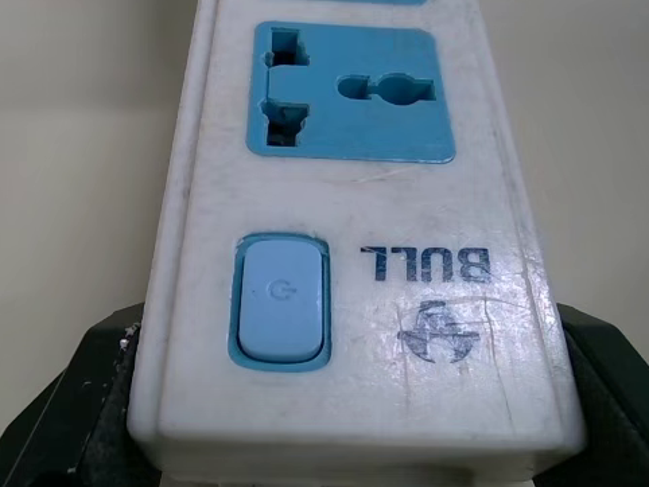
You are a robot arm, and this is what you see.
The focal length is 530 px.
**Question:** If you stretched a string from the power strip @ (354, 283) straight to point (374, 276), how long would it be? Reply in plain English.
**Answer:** Measured point to point, the power strip @ (354, 283) and point (374, 276) are 3mm apart.

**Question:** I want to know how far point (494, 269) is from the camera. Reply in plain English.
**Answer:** Point (494, 269) is at a depth of 75mm.

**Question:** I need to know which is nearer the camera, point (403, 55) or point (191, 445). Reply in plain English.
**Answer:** Point (403, 55) and point (191, 445) differ in depth, and the closer of them is point (191, 445).

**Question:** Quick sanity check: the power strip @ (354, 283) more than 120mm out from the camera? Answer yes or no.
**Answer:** No.

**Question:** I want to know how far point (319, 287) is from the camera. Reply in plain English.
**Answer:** Point (319, 287) sits 71mm from the camera.

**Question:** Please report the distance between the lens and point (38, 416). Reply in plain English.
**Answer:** The z-distance from the camera to point (38, 416) is 59mm.

